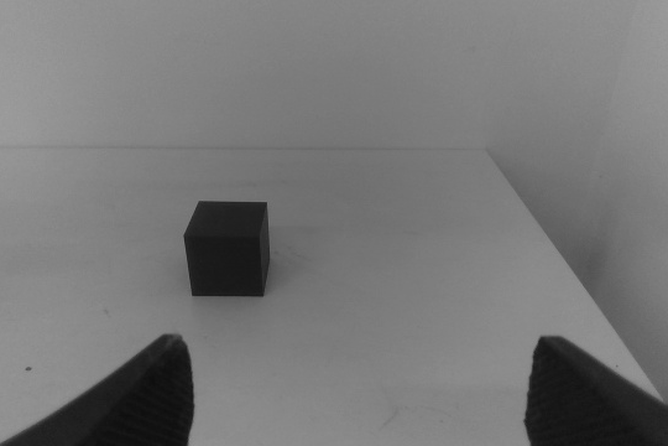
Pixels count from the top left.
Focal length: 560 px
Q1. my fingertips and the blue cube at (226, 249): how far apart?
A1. 0.279 meters.

